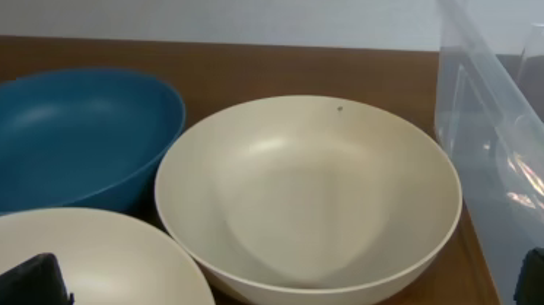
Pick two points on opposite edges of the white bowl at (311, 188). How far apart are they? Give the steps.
Actual size ~ 18.4 cm
Edges: (158, 205), (461, 205)
Apparent size = 461 - 158 = 303 px
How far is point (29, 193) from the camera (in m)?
0.368
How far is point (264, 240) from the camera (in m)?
0.327
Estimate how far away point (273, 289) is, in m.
0.232
